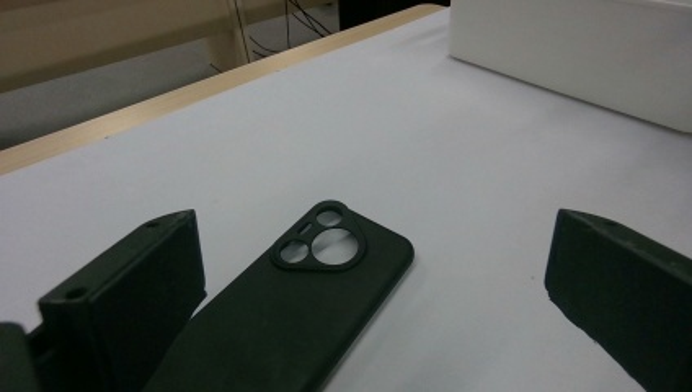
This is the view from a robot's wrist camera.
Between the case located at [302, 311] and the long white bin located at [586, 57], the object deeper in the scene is the long white bin.
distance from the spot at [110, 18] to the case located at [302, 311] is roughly 155.0 centimeters
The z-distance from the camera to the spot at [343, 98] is 37.6 centimeters.
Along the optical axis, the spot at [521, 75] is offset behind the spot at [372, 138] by 5.3 centimeters.
